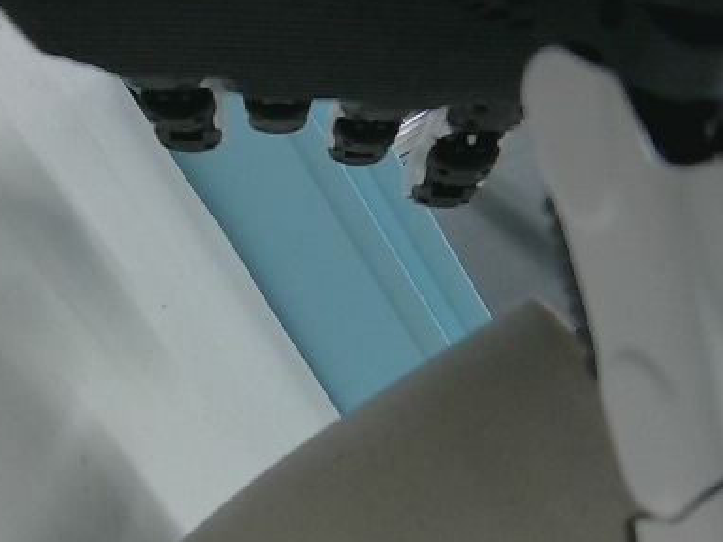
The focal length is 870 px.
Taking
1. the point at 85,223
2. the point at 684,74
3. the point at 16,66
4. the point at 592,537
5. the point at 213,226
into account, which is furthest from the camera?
the point at 213,226

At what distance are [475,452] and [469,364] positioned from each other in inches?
0.65

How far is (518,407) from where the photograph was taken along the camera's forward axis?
0.143 metres

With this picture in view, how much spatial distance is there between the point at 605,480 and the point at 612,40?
3.15 inches

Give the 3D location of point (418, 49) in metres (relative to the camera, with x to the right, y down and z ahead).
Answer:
(0.006, -0.022, 0.088)

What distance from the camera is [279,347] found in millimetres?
518

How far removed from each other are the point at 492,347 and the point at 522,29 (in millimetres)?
76

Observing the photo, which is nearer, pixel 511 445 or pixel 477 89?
pixel 477 89

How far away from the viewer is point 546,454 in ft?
0.456

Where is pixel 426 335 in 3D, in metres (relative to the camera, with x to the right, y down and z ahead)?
(0.043, 0.043, 0.585)

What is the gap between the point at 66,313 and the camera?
24.1 cm

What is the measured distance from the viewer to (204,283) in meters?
0.425

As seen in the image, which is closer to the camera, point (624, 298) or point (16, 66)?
point (624, 298)

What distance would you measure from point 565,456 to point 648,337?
0.057m

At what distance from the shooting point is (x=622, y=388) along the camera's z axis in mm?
91

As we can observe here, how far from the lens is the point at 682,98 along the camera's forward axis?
78mm

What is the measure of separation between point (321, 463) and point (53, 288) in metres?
0.119

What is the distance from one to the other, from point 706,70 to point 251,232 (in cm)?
49.9

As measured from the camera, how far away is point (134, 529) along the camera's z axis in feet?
0.672

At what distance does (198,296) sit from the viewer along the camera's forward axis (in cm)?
40.2

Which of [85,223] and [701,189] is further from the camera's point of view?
[85,223]

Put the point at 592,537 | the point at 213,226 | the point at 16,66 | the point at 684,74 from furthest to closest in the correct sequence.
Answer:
the point at 213,226 → the point at 16,66 → the point at 592,537 → the point at 684,74

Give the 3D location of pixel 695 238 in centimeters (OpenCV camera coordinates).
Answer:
(3.0, -0.3, 8.1)
